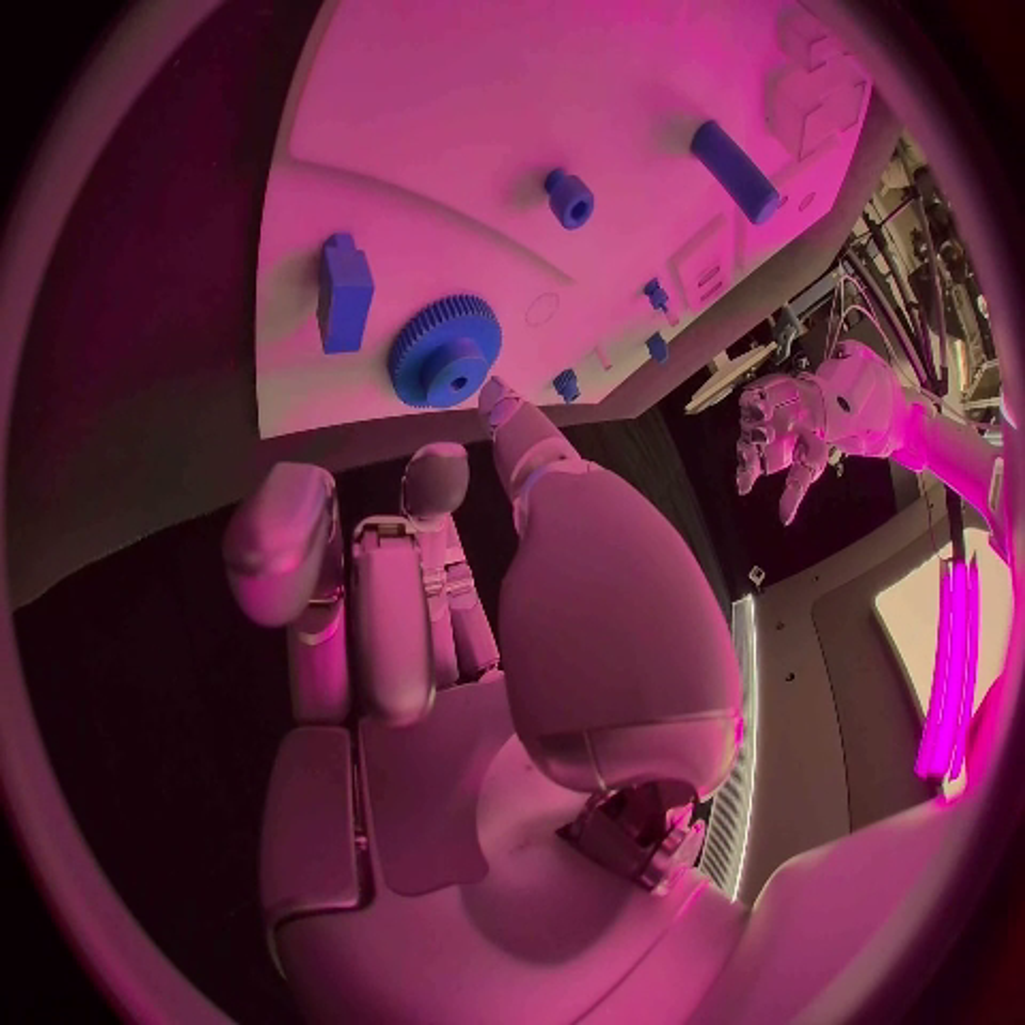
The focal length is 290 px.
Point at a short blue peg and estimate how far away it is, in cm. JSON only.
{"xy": [569, 197], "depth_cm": 6.5}
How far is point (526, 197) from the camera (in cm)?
8.1
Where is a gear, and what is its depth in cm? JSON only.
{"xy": [445, 349], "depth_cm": 12.0}
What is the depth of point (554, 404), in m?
0.315
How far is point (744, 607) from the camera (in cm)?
207.6
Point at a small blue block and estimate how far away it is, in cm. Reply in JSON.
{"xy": [342, 291], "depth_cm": 6.0}
